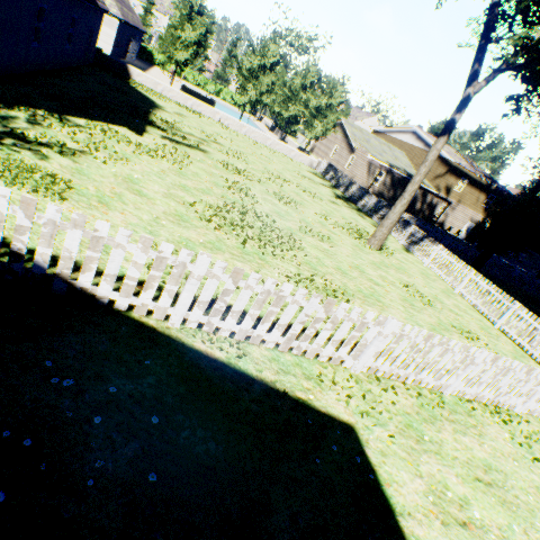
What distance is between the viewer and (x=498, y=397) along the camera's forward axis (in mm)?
8327

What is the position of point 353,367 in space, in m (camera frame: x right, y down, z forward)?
(1.55, 1.82, 6.80)

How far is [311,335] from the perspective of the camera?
612cm

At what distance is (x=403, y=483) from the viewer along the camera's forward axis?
5.02 m

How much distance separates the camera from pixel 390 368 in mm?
7004

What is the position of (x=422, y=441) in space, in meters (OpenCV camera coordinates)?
(2.50, 2.83, 6.05)

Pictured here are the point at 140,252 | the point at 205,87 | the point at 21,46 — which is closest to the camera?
the point at 140,252

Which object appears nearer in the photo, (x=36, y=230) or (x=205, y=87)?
(x=36, y=230)

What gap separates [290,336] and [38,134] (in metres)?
8.66

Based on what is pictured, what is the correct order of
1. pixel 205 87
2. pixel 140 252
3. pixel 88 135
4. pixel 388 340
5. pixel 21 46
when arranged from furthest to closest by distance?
1. pixel 205 87
2. pixel 21 46
3. pixel 88 135
4. pixel 388 340
5. pixel 140 252

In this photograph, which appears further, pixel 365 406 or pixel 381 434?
pixel 365 406

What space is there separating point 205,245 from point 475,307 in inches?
520

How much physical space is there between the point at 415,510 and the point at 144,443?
3577mm

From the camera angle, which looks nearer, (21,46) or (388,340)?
(388,340)

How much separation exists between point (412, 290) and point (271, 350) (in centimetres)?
935

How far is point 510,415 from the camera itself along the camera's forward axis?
844 cm

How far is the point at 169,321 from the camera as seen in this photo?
5403mm

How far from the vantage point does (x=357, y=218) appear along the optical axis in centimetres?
2187

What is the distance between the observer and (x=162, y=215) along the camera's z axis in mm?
8704

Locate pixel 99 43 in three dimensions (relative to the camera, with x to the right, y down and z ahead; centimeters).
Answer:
(-1452, -1926, 2995)

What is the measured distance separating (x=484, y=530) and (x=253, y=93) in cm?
3210

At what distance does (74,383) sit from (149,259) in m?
3.21

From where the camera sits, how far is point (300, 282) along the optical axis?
365 inches
